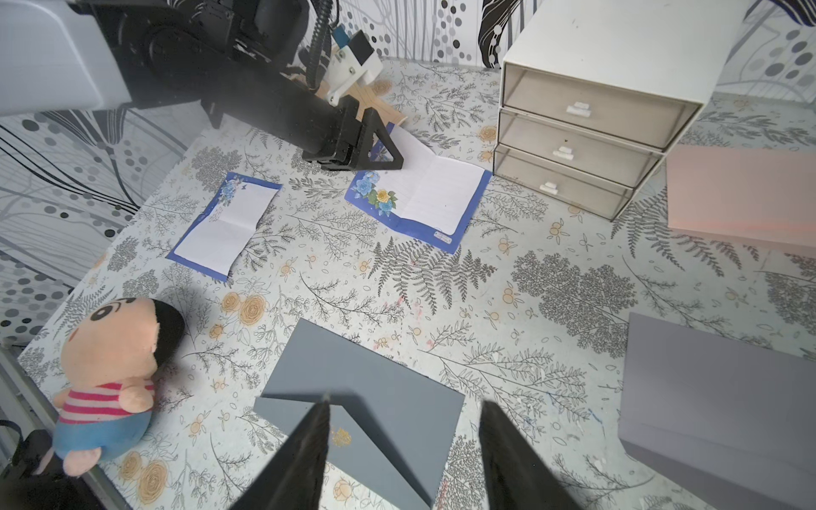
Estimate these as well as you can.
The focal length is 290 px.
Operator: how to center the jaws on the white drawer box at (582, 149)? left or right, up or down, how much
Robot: 17.4 cm to the right and 4.9 cm up
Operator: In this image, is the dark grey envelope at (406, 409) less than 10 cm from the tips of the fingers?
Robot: No
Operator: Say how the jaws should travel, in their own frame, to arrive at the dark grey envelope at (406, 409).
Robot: 0.1 cm to the right, 18.2 cm down and 13.8 cm forward
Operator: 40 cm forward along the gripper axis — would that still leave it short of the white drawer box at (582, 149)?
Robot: No
